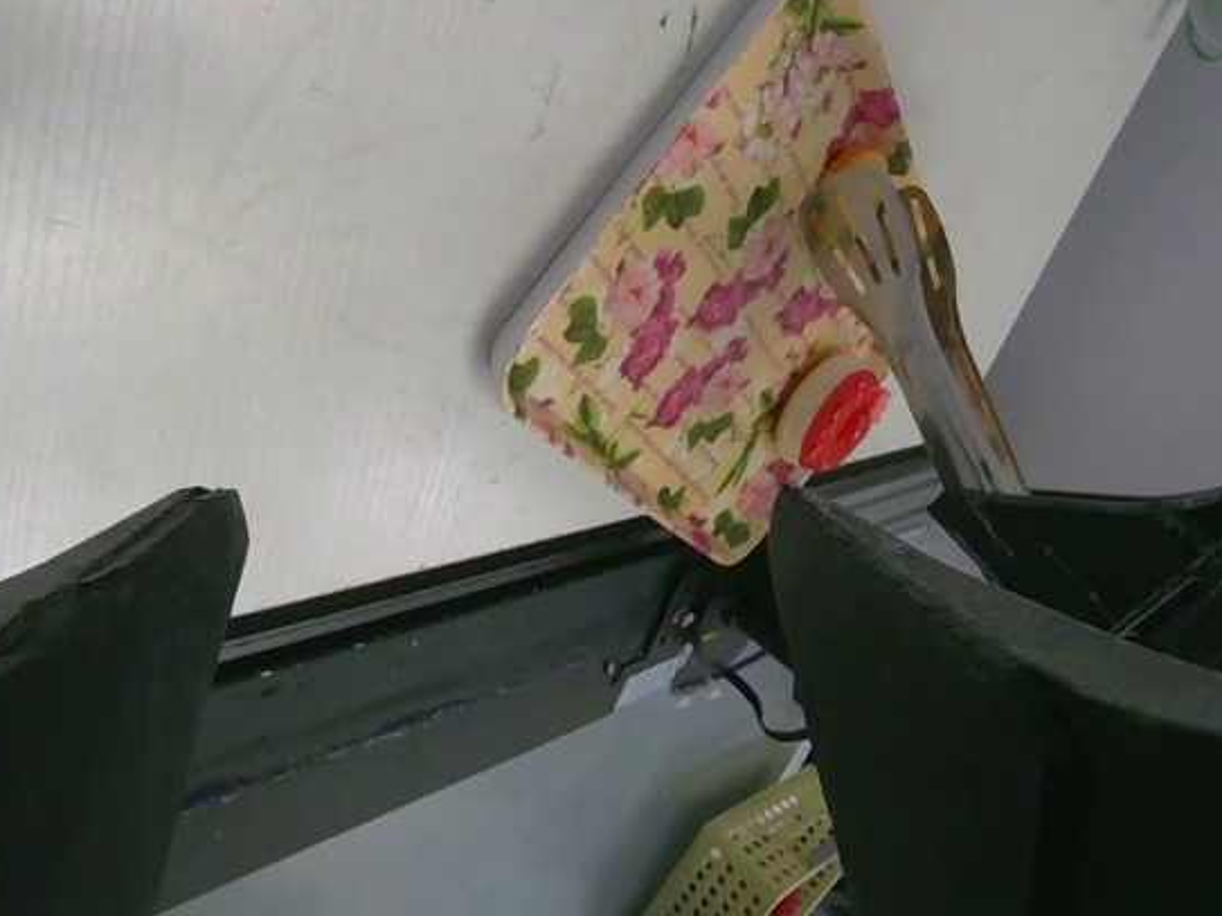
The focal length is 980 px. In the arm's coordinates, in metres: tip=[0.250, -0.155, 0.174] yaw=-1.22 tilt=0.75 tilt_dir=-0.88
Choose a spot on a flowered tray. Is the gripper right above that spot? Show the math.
Flowered tray: at (689, 318)
Spot straight below the gripper: (100, 179)
Offset right in the image ≈ 0.232 m
Offset up in the image ≈ -0.133 m
Image right, in the arm's axes = (cos(yaw), sin(yaw)) = (cos(-1.22), sin(-1.22)) = (0.344, -0.939)
Image up, in the arm's axes = (-sin(yaw), cos(yaw)) = (0.939, 0.344)
Move = offset right × image right + offset up × image up = 0.232 × (0.344, -0.939) + (-0.133) × (0.939, 0.344) = (-0.045, -0.264) m
New position = tip + move = (0.250, -0.155) + (-0.045, -0.264) = (0.205, -0.419) m
Length of the move = √((-0.045)² + (-0.264)²) = 0.268 m
Lined up (within 0.02 m)? 0.268 ≥ 0.02, so no
